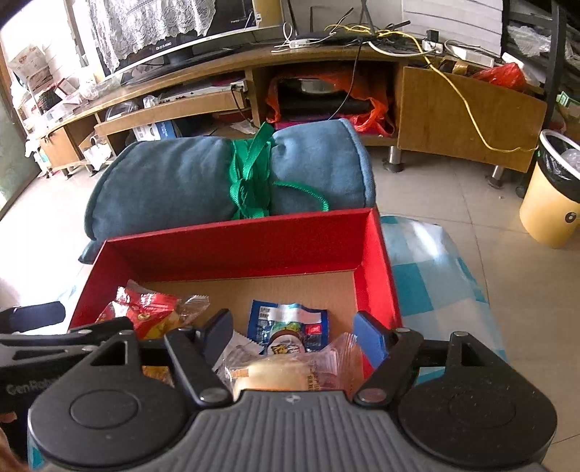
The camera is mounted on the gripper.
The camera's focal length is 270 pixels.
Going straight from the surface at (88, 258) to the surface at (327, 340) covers 30.2 centimeters.
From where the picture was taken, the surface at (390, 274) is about 17.2 centimeters away.
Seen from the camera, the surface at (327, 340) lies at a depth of 21.2 centimeters.
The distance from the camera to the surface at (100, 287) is 23.2 centimeters.
